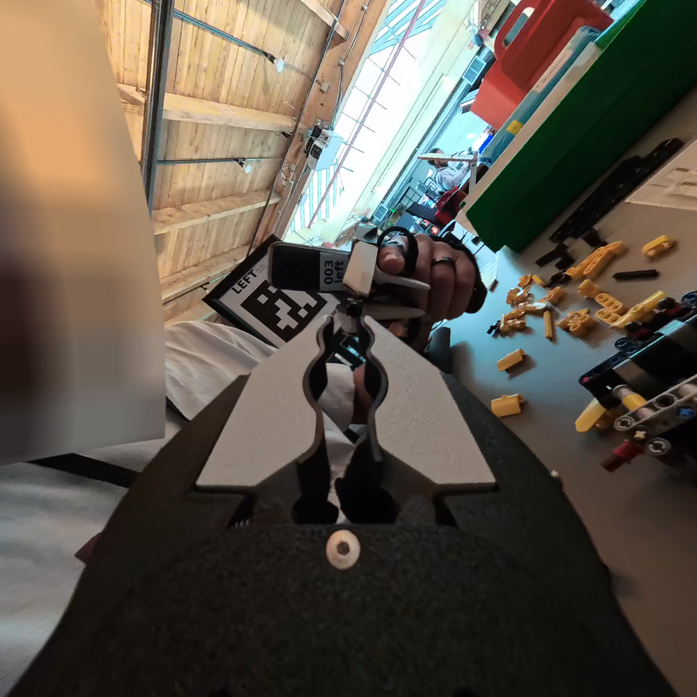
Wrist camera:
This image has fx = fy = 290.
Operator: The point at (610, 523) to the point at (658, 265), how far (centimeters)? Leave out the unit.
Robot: 18.0
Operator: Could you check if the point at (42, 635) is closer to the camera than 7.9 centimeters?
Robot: No.
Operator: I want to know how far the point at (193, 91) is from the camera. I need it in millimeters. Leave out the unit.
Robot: 2975
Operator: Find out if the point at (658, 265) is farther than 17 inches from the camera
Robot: No.
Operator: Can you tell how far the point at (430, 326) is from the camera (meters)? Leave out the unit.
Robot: 0.322
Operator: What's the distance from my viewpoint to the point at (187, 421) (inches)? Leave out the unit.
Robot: 12.8
